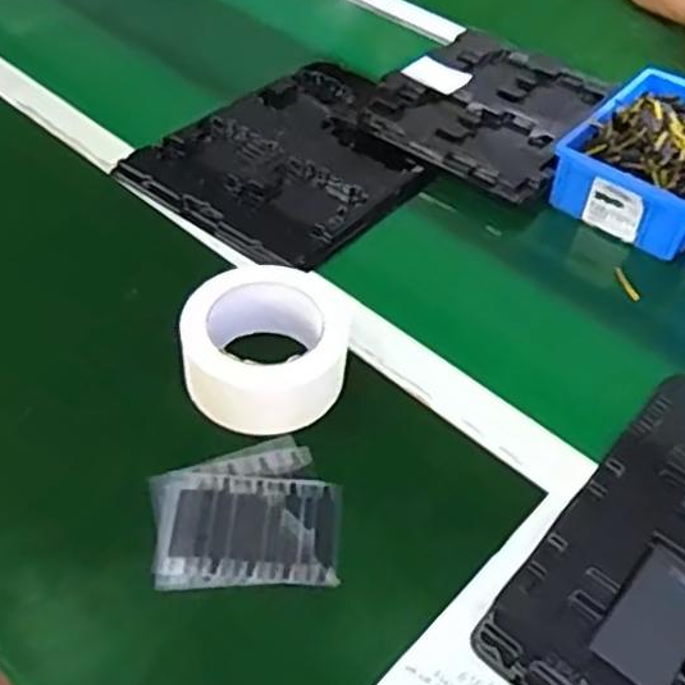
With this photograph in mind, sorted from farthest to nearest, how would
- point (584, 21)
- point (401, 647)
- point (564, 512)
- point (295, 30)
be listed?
point (295, 30) → point (584, 21) → point (564, 512) → point (401, 647)

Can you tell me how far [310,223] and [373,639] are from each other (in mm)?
364

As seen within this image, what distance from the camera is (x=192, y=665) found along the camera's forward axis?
0.434m

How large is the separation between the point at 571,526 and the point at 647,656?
0.084 metres

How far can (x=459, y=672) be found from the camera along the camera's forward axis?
44.0 centimetres

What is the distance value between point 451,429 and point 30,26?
1.108 metres

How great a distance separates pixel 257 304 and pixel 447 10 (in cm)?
61.6

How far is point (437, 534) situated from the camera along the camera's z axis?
0.497 metres

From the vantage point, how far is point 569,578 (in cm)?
47.2

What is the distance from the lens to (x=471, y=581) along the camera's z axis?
477mm

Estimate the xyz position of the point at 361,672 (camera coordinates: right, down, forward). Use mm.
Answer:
(10, 181, 435)

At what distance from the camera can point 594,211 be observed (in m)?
0.711

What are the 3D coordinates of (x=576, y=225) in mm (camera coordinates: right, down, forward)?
(215, -107, 728)

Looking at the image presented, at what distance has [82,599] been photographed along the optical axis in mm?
459

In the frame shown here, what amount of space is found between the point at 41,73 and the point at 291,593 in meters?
1.229

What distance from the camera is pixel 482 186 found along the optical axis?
0.733 meters

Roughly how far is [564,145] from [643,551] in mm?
371

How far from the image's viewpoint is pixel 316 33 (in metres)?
1.488

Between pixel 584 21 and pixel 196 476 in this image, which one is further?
pixel 584 21

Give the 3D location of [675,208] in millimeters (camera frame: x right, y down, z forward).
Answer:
(278, -112, 665)

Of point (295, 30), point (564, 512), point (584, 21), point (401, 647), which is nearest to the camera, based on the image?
point (401, 647)

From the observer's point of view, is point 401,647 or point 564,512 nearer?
point 401,647

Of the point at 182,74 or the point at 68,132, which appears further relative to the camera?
the point at 182,74
